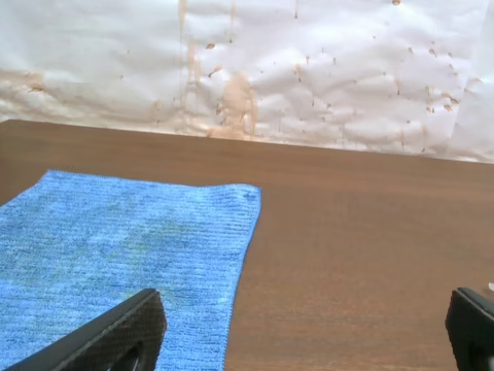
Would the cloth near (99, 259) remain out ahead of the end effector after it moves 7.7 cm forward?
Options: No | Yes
Yes
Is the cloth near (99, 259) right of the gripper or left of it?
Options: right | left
left
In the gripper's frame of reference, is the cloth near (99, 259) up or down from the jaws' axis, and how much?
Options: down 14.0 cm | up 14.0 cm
down 14.0 cm
